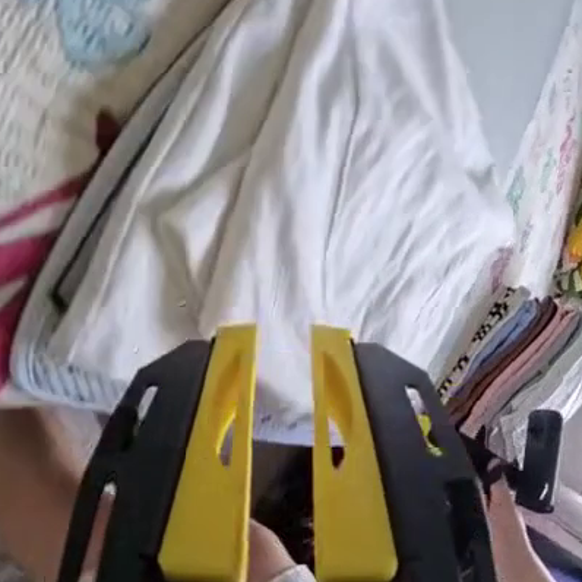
The photo places the surface at (559, 525) at a depth of 110.3 cm.
The vector from the surface at (559, 525) to the surface at (566, 392) has a length of 84.8 cm.
The estimated depth of the surface at (505, 345) from the camera is 71.3 cm.
A string stretched from the surface at (98, 275) to the surface at (505, 345) would measure 74.5 cm.
Of the surface at (256, 236) and the surface at (104, 361), the one sitting further away is the surface at (256, 236).
